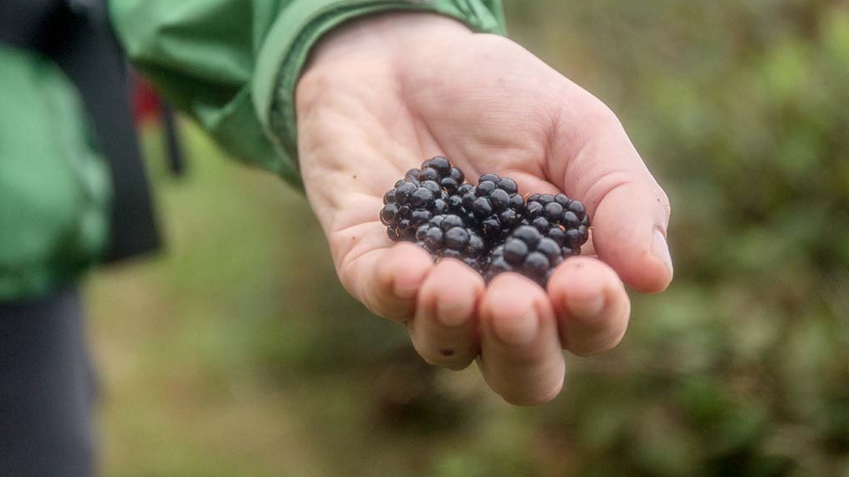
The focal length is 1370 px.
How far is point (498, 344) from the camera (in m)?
0.384
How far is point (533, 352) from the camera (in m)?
0.383
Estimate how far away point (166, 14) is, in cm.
48.8
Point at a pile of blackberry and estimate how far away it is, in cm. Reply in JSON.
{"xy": [483, 220], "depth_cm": 44.5}
